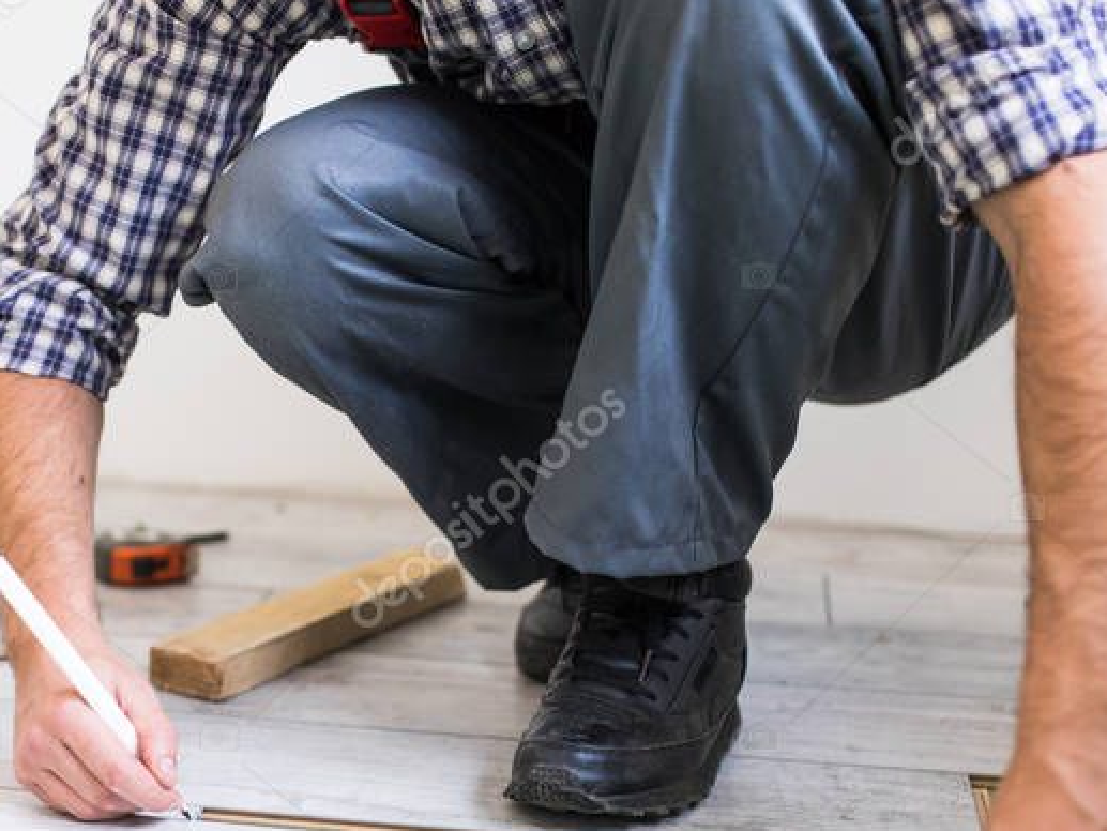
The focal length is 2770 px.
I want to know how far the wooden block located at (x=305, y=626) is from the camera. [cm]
Around 186.6 cm
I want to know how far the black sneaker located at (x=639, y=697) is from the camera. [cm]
Around 156.3 cm
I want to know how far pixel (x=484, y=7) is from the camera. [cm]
Around 157.6 cm
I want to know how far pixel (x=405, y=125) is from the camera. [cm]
Around 165.4 cm
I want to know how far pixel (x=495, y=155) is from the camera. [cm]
Around 166.6 cm
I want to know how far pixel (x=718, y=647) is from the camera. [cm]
Around 160.2 cm
